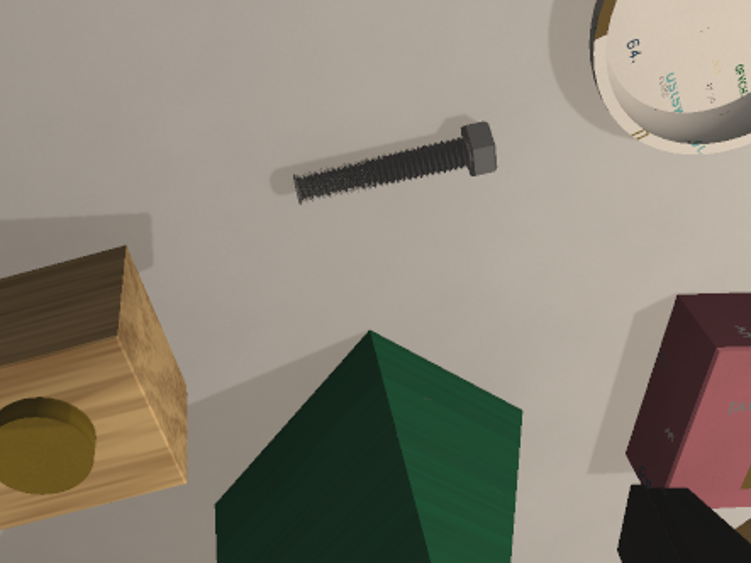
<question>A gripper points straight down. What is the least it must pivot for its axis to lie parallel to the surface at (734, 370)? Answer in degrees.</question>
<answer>90 degrees</answer>
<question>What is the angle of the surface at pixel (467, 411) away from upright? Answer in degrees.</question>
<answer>0 degrees</answer>
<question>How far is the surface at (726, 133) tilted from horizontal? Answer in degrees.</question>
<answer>76 degrees</answer>
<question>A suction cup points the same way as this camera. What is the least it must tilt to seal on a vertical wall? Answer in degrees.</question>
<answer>54 degrees</answer>
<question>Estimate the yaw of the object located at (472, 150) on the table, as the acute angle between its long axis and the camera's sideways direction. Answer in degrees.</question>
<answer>9 degrees</answer>
